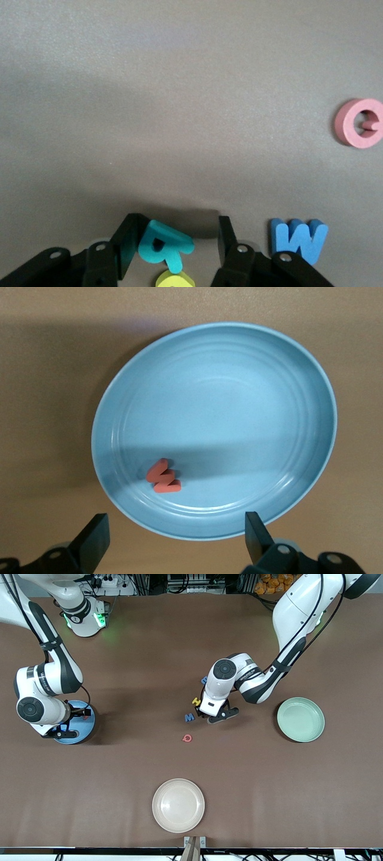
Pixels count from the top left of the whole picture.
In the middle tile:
Operator: What forward distance along the gripper's pointing direction separates the fingertips from the blue plate at (287,406)?
Robot: 4 centimetres forward.
Operator: left/right distance from the fingertips to the blue plate at (287,406)
Robot: Just about 9 centimetres right.
Operator: wrist camera vertical offset from the tool axis to the blue plate at (287,406)
Robot: 8 centimetres up.
